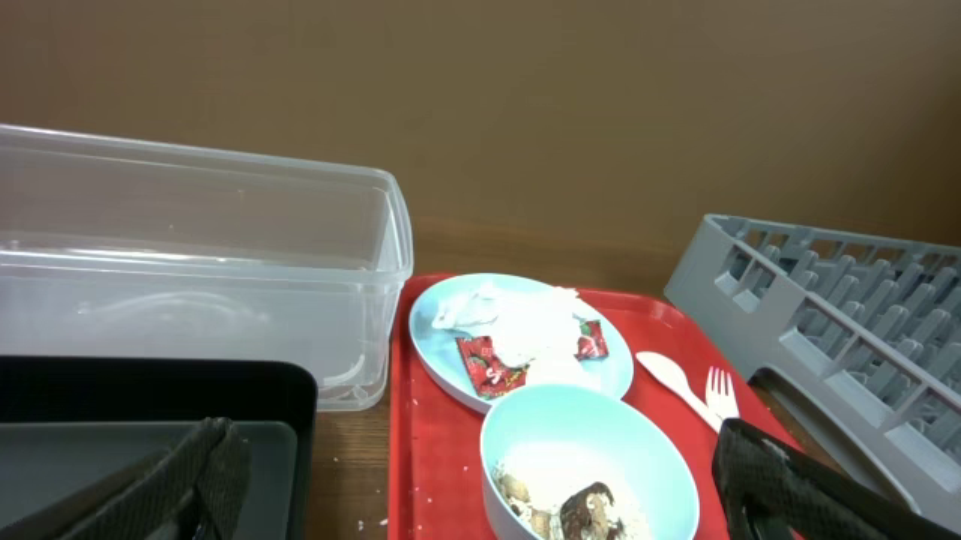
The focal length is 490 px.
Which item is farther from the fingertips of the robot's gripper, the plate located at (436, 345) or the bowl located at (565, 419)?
plate
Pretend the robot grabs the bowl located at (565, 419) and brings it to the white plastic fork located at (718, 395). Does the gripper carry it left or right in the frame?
right
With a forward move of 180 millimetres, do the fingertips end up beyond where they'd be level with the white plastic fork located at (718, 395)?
no
